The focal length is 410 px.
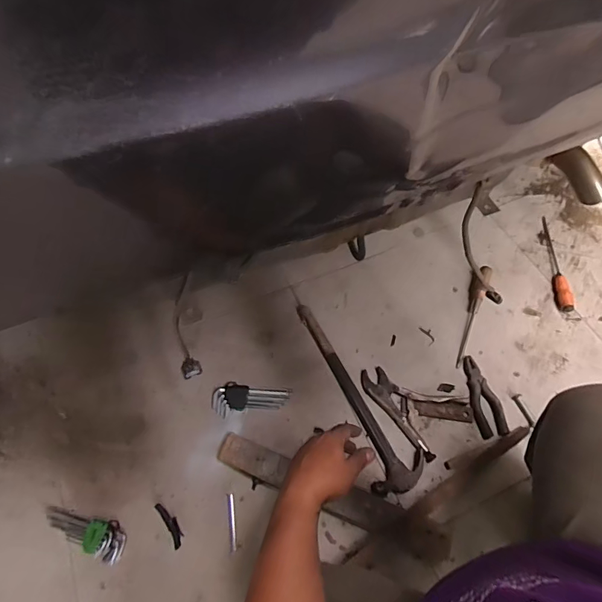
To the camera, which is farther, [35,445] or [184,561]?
[35,445]

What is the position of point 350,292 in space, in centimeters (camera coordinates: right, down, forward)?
(12.2, -2.1, 100.0)

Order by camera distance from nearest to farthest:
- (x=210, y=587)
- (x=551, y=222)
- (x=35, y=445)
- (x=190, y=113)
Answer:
(x=190, y=113)
(x=210, y=587)
(x=35, y=445)
(x=551, y=222)

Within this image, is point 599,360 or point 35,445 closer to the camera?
point 35,445

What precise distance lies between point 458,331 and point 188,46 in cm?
79.7

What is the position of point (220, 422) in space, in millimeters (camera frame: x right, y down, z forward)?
(-167, 253, 850)

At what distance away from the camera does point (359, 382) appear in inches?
34.80

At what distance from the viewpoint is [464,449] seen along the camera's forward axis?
815mm

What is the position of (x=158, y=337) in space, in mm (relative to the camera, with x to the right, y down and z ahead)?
(-318, 81, 912)

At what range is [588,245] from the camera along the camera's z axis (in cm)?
105.3

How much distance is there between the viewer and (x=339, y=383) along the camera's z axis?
881 millimetres

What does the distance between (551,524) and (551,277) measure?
0.68 m

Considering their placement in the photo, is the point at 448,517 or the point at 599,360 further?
the point at 599,360

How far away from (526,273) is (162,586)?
40.49 inches

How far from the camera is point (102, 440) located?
834 millimetres

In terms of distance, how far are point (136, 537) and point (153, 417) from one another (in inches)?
8.58

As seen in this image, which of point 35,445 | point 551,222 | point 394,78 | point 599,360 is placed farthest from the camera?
point 551,222

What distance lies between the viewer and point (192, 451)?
0.82m

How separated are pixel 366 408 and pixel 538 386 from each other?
0.38 meters

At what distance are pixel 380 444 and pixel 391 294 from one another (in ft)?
1.19

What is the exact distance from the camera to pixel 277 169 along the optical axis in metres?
0.50

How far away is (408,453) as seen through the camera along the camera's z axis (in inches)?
32.13

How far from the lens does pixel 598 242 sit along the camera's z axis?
41.64 inches
